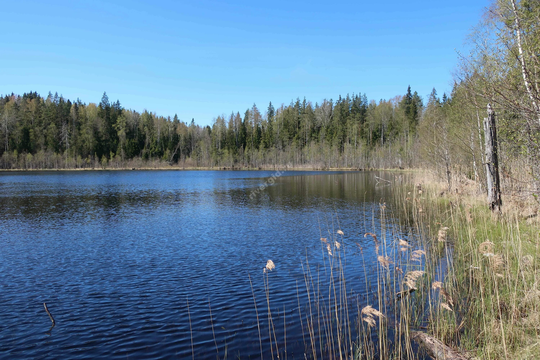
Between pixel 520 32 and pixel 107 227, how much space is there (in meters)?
17.4

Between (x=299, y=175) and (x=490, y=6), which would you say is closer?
(x=490, y=6)

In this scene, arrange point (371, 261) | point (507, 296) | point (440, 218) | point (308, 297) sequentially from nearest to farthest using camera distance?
point (507, 296)
point (308, 297)
point (371, 261)
point (440, 218)

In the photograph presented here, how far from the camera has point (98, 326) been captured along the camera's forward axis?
22.5 feet

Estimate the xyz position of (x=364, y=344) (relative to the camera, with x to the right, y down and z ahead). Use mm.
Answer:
(1647, 2889, 5859)

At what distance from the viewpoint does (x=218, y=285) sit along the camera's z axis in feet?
29.5

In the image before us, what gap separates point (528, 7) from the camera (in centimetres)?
1101

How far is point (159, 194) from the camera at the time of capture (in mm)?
31922

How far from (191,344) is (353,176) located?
5137 cm

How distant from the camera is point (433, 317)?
21.4ft

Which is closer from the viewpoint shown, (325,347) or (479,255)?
(325,347)

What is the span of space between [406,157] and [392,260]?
64.6 metres

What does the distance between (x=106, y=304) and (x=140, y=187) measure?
3321 centimetres

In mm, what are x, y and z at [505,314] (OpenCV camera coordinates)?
(4230, 2407, 6008)

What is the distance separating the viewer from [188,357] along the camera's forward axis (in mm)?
5750

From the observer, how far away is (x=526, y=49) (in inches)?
252

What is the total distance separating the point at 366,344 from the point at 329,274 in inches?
156

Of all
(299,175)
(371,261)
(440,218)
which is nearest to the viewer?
(371,261)

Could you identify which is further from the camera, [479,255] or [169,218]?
[169,218]

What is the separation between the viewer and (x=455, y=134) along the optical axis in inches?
881

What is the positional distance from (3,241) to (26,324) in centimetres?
914

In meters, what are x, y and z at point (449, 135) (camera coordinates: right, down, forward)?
(13.02, -3.19, 24.27)

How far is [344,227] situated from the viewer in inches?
610
